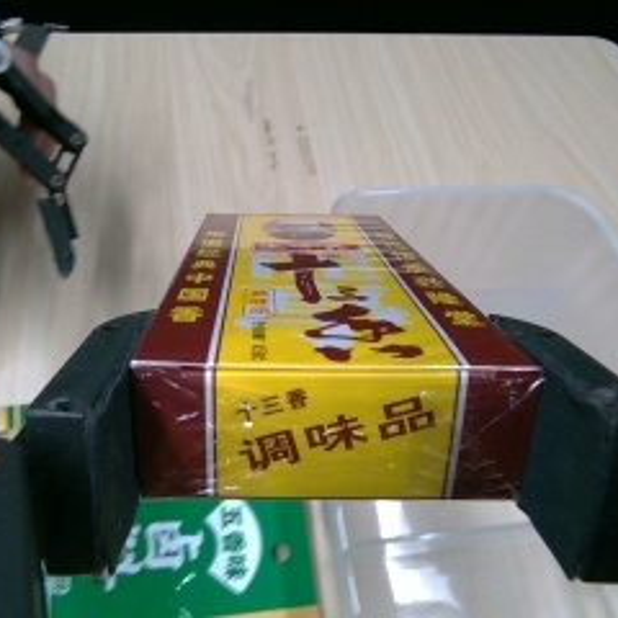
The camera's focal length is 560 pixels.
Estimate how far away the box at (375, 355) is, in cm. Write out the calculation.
Physical size ≈ 5.7 cm
Edges: (135, 355), (524, 355)
Apparent size = 524 − 135 = 389 px
Distance from the camera = focal length × physical size ÷ apparent size = 560 × 5.7 ÷ 389 = 8.2 cm
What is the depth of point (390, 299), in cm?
10.7
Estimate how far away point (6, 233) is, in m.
0.34
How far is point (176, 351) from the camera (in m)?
0.08
